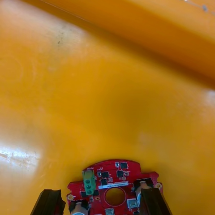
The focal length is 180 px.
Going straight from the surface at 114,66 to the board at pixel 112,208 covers 13 centimeters.
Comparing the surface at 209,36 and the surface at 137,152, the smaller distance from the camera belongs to the surface at 209,36.
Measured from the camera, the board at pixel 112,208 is 17 centimeters away.
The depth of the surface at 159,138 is 16 centimeters.
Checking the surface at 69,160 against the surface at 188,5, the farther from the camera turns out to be the surface at 69,160.
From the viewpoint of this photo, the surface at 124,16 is 9 centimeters away.
